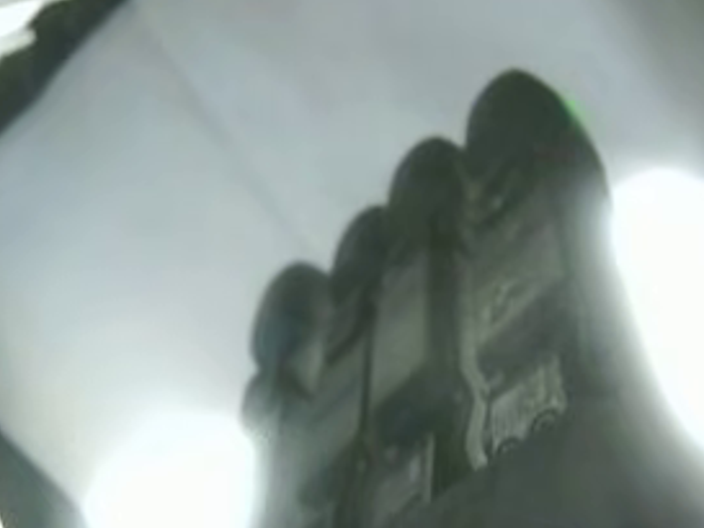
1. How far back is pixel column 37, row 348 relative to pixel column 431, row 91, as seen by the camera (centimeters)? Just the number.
16.5
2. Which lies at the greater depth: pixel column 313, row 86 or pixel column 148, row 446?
pixel column 148, row 446
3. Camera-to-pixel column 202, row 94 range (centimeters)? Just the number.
40.7
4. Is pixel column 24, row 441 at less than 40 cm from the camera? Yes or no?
no
